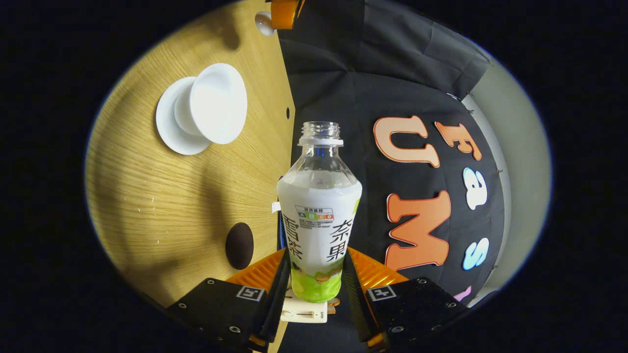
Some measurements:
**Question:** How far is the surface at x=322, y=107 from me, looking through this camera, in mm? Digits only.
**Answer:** 648

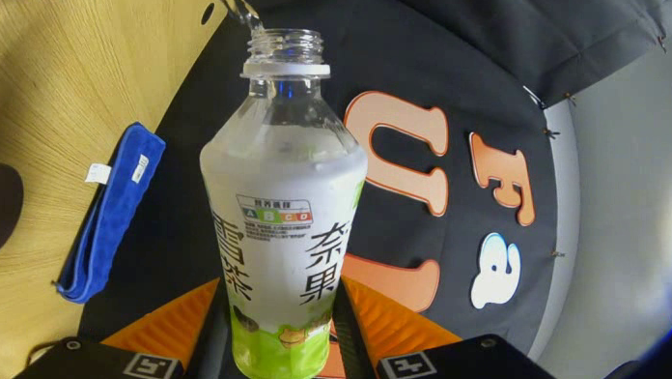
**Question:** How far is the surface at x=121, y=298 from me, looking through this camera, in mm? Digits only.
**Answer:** 421

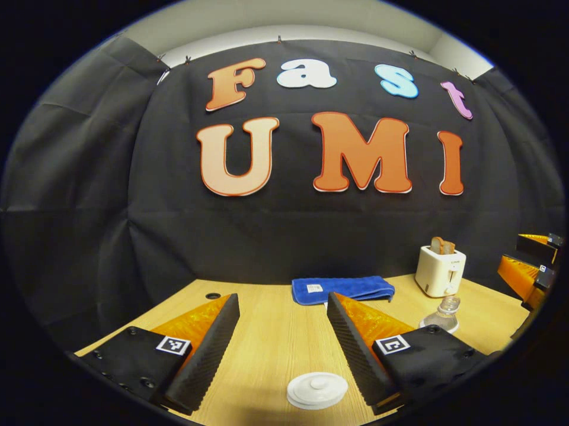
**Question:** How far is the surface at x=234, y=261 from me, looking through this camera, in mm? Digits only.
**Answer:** 685

